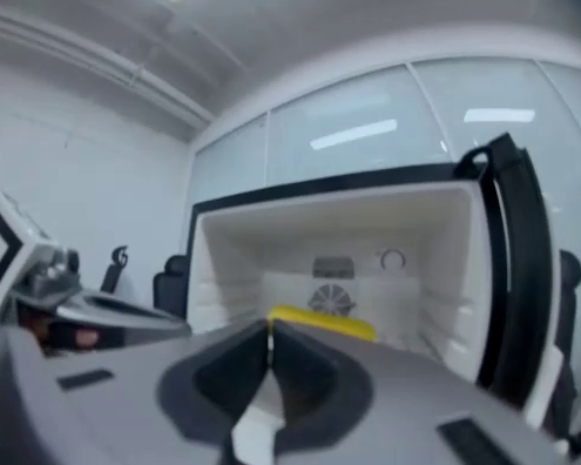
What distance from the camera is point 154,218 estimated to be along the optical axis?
1477mm

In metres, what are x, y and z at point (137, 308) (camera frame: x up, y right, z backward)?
(-0.069, -0.137, -0.118)

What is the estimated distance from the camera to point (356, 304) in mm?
327

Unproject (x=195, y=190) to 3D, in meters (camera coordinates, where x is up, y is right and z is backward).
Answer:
(0.443, -0.981, -1.652)

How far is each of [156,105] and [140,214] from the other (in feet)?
4.593

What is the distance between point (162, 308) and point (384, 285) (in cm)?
130.1

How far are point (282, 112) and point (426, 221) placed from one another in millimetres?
1433

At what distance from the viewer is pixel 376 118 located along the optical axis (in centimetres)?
88.2

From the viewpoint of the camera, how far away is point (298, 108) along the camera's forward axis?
1186 mm

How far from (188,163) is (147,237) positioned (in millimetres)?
1022

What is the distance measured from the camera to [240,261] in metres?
0.350

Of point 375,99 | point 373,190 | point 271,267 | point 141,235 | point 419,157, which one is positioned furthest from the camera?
point 141,235

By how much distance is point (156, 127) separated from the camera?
5.023 feet

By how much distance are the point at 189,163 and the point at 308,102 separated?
152.1 cm

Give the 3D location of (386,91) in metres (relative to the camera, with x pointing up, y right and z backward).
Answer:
(0.862, 0.613, -0.868)

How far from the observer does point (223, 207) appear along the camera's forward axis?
0.247 m

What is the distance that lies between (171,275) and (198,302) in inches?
43.01

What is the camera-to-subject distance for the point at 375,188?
6.54 inches

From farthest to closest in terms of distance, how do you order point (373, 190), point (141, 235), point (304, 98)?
point (141, 235), point (304, 98), point (373, 190)

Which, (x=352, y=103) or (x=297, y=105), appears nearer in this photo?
(x=352, y=103)

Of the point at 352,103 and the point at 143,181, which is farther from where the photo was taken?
the point at 143,181

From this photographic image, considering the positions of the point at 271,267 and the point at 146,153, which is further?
the point at 146,153

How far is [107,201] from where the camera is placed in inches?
42.83
